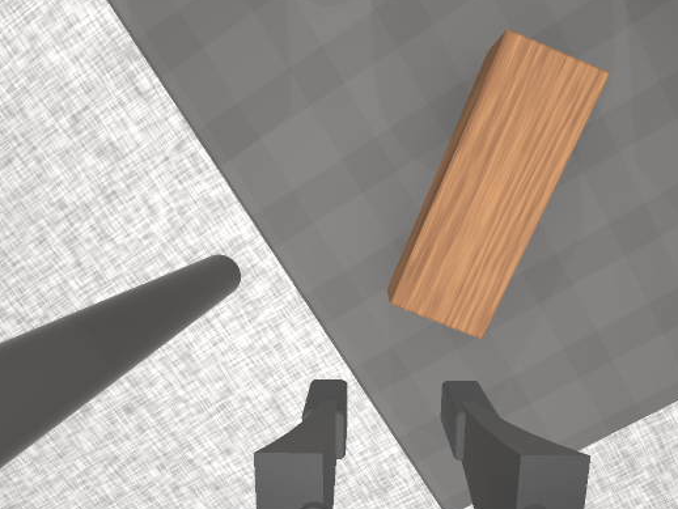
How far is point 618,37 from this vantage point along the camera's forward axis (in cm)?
14.3

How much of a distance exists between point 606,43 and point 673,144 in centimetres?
4.7

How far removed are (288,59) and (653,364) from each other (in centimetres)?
19.6

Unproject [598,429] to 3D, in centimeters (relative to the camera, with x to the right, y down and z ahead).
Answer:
(11.5, 7.8, 16.7)

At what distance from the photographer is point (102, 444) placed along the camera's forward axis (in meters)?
0.925

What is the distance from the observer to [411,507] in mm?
902

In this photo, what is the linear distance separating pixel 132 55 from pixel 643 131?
88.4 centimetres

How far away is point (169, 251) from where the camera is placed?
0.843 meters

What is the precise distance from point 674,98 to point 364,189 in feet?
0.400

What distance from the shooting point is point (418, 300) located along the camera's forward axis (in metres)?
0.140

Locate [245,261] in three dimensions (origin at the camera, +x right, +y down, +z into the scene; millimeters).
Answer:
(-195, 15, 835)

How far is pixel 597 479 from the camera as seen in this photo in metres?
0.861

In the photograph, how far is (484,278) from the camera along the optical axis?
0.138m

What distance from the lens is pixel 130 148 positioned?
815 mm
